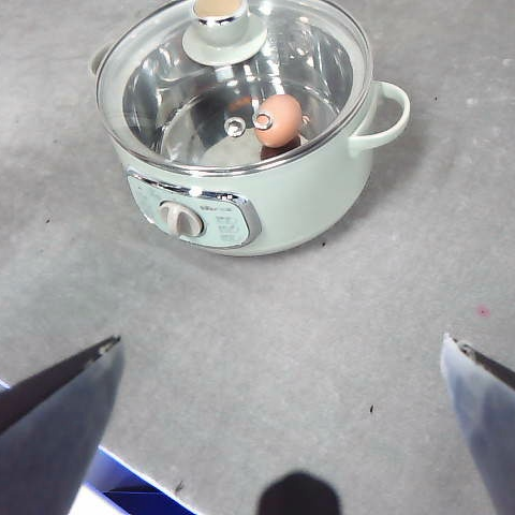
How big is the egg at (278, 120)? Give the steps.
Actual span ≈ 4.7 cm
Opposite edges: (278, 94), (278, 147)
Span in pixels = 147 - 94 = 53 px
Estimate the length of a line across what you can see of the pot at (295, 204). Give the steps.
Actual span ≈ 24.6 cm
Opposite edges: (131, 192), (367, 37)
Span in pixels = √((367 - 131)² + (192 - 37)²) = 282 px
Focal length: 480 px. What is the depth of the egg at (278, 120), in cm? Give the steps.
Depth = focal length · actual span / span in pixels = 480 · 4.7 / 53 = 42.6 cm
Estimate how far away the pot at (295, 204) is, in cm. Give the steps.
Depth = focal length · actual span / span in pixels = 480 · 24.6 / 282 = 41.9 cm
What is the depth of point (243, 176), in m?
0.365
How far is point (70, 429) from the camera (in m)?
0.101
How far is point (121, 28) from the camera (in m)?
0.692
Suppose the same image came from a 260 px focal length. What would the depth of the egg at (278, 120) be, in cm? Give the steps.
Depth = focal length · actual span / span in pixels = 260 · 4.7 / 53 = 23.1 cm
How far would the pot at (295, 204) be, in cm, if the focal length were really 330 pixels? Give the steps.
Depth = focal length · actual span / span in pixels = 330 · 24.6 / 282 = 28.8 cm
